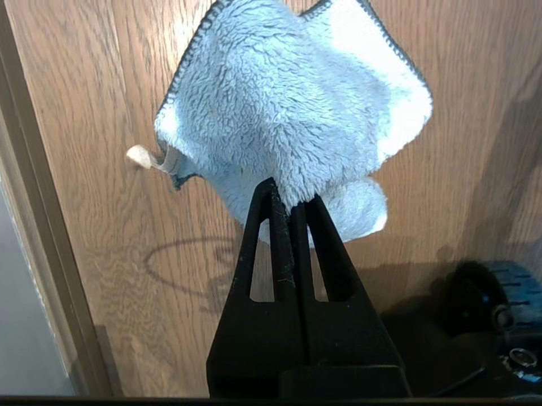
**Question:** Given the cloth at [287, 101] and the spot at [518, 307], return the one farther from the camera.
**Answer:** The spot at [518, 307].

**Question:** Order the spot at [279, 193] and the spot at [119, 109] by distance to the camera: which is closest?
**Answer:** The spot at [279, 193].

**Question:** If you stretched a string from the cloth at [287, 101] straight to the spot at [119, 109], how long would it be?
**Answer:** 379 mm.

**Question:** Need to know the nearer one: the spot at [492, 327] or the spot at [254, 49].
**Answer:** The spot at [254, 49].

